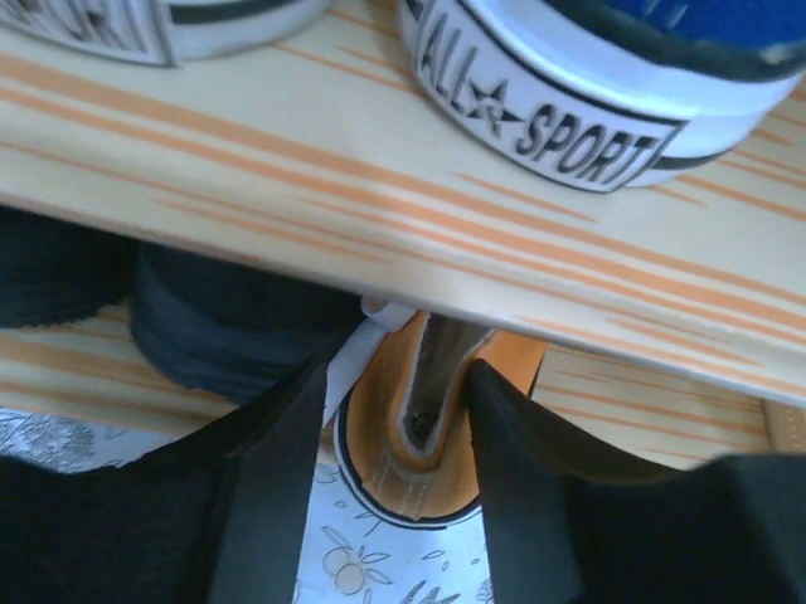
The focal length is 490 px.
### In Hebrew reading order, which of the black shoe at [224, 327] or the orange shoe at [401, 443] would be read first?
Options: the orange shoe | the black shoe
the orange shoe

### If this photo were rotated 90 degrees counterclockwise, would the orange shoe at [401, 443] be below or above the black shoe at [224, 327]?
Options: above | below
above

